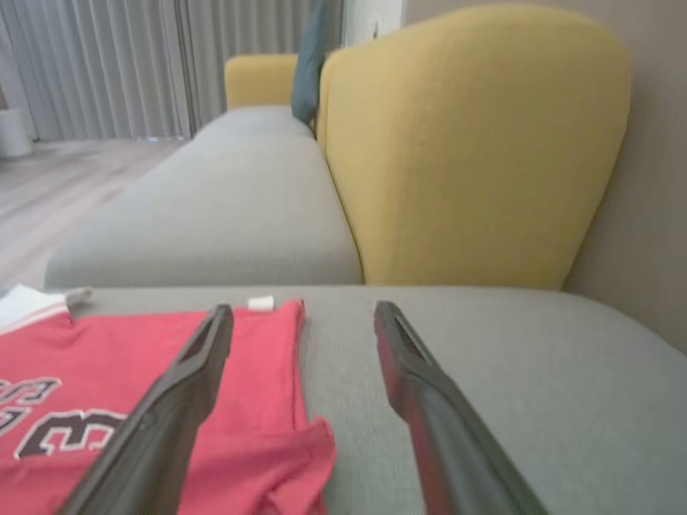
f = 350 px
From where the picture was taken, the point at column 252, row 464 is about 7.5 in away.
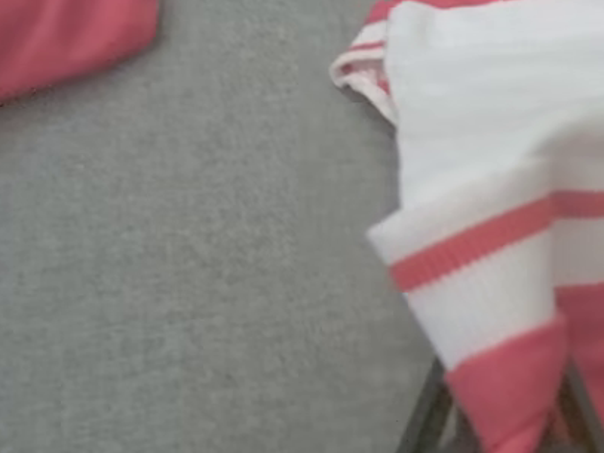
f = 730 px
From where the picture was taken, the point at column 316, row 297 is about 6.5 in away.
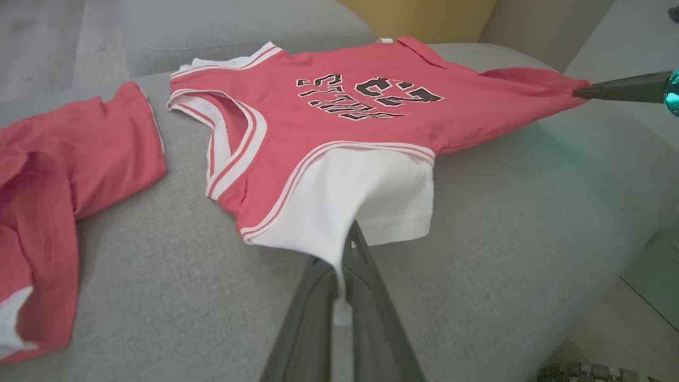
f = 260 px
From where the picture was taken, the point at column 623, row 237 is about 10.9 in away.
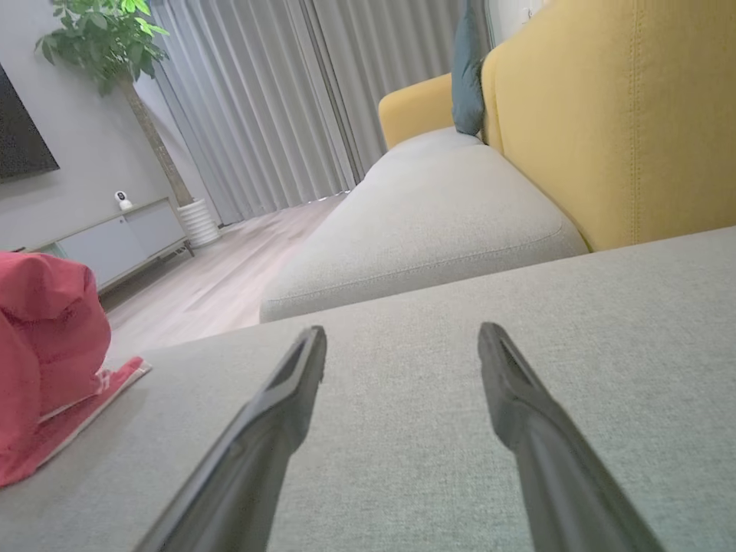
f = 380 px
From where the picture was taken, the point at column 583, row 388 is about 7.7 in away.
